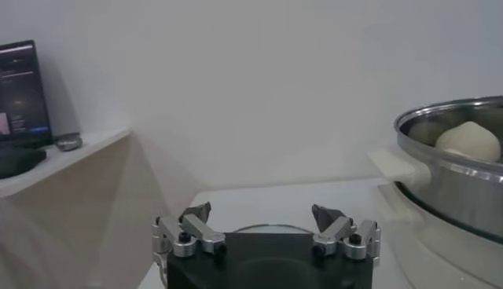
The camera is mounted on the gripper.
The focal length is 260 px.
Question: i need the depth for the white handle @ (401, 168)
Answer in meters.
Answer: About 0.283 meters from the camera.

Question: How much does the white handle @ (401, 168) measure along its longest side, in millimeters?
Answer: About 74 millimeters.

